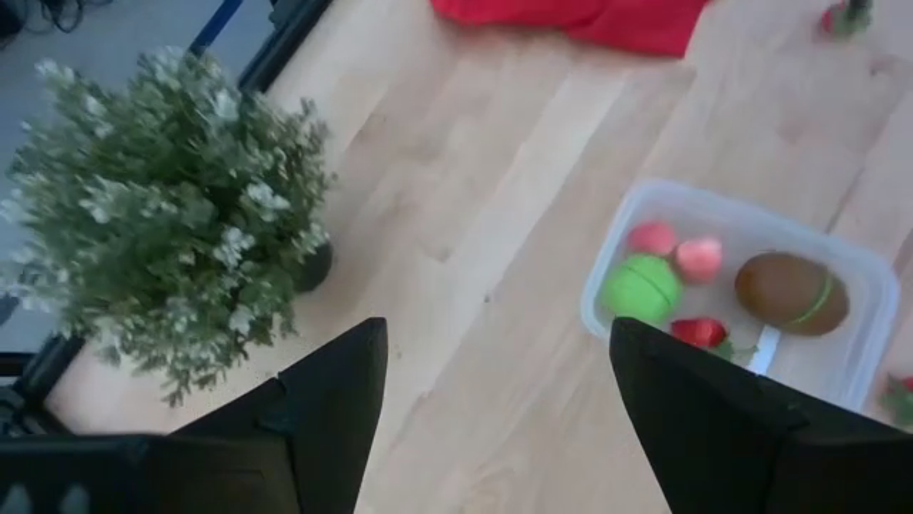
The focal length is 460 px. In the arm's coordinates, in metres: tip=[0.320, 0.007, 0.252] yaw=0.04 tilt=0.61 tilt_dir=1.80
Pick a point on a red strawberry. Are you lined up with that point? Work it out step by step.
Red strawberry: at (701, 333)
Spot straight below the gripper: (518, 367)
Error right in the image ≈ 0.127 m
Error up in the image ≈ 0.022 m
Image right, in the arm's axes = (cos(yaw), sin(yaw)) = (cos(0.04), sin(0.04)) = (0.999, 0.040)
Image up, in the arm's axes = (-sin(yaw), cos(yaw)) = (-0.040, 0.999)
Move = error right * image right + error up * image up = 0.127 * (0.999, 0.040) + 0.022 * (-0.040, 0.999) = (0.126, 0.027) m
New position = tip + move = (0.320, 0.007) + (0.126, 0.027) = (0.446, 0.034) m
Length of the move = sqrt(0.126^2 + 0.027^2) = 0.129 m
Lined up (within 0.02 m)? 0.129 >= 0.02, so no
